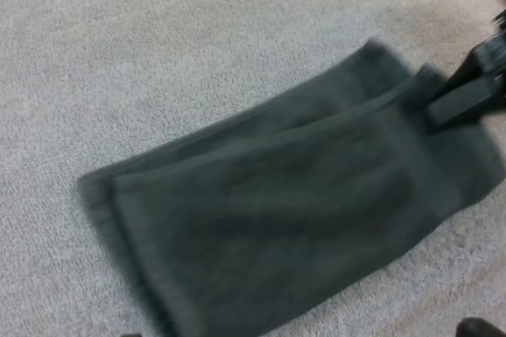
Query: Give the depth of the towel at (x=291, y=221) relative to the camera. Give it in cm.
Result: It's 37.2 cm away.
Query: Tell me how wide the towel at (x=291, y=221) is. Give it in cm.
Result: It's about 15.3 cm across.
